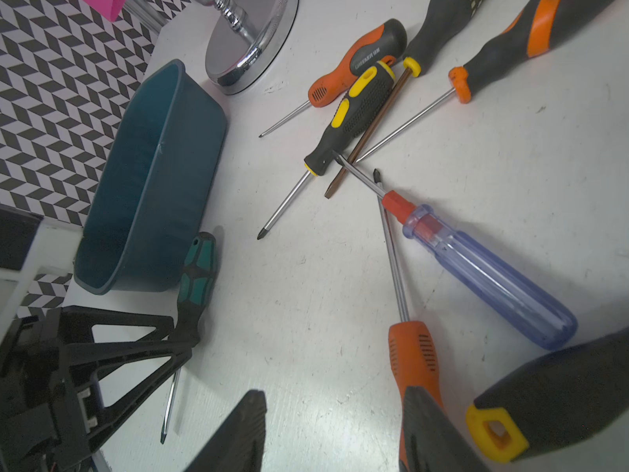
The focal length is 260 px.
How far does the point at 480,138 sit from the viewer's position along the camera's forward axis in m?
0.146

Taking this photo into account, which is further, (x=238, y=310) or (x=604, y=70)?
(x=238, y=310)

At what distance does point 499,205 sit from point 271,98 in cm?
23.4

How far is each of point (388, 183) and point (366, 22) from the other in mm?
148

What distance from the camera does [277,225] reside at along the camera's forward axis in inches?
8.76

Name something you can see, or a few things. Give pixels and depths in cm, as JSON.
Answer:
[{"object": "orange-handled screwdriver", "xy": [412, 355], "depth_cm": 12.0}]

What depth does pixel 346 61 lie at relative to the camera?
19.7 cm

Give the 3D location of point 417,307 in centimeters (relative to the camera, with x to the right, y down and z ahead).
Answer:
(5.6, 3.6, 14.1)

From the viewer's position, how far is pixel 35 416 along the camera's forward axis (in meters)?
0.147

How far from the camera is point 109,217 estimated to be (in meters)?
0.324

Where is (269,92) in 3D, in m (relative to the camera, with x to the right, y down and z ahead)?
(-0.047, -0.142, 0.286)

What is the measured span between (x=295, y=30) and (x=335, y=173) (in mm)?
187

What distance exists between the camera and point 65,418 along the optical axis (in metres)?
0.153

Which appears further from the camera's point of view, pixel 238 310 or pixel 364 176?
pixel 238 310

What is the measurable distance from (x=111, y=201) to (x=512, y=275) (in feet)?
1.314

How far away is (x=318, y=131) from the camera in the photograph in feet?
0.737

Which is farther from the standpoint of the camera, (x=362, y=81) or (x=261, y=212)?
(x=261, y=212)

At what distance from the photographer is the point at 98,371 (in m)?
0.180
